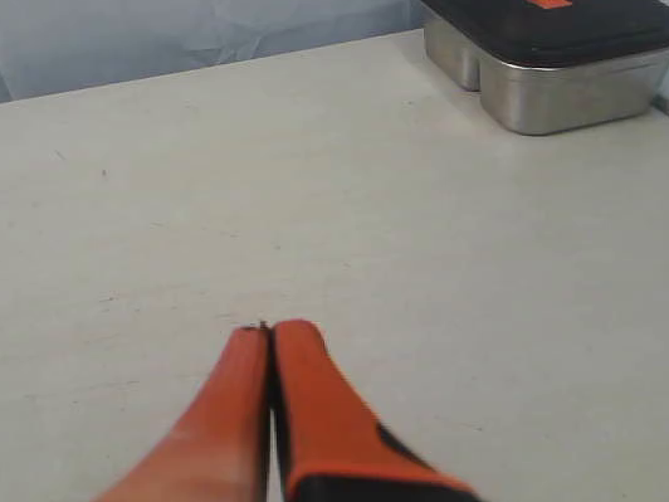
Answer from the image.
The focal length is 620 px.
How far laterally do the gripper fingers have to travel to be aligned with the container at (565, 48)?
a. 21.3 centimeters to the right
b. 21.3 centimeters to the left
a
what's the forward distance to the container at (565, 48) from the fingertips along the tool axis
a. 70.0 centimeters
b. 35.2 centimeters
b
